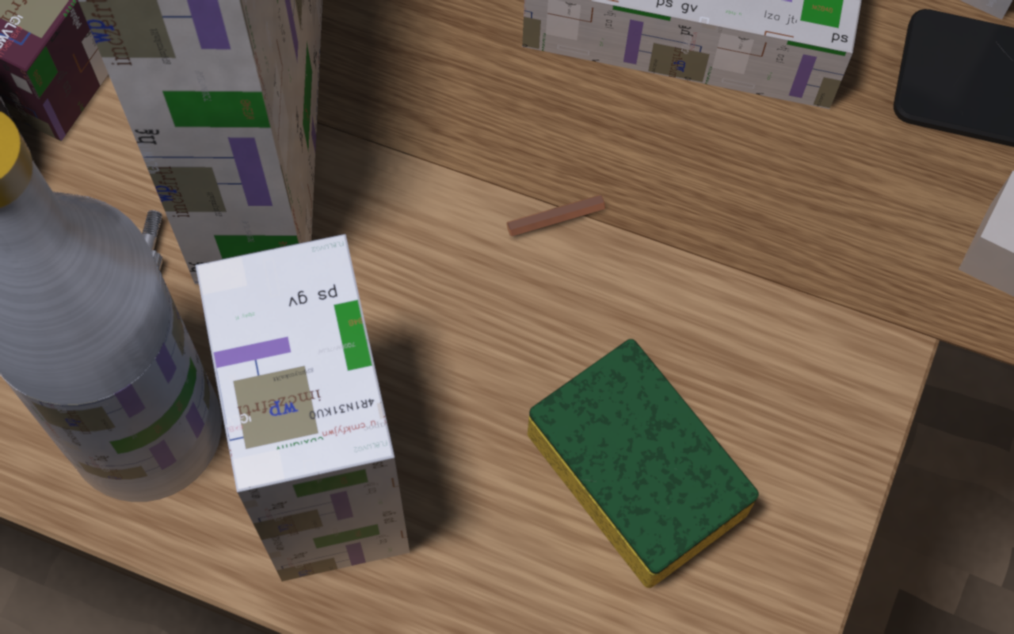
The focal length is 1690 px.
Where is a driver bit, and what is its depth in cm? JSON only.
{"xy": [555, 215], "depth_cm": 86.4}
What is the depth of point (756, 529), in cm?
81.5
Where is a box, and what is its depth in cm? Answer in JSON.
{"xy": [303, 406], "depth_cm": 66.4}
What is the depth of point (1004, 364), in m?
1.745
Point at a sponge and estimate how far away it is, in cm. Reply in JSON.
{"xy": [640, 462], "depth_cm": 78.7}
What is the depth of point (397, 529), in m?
0.762
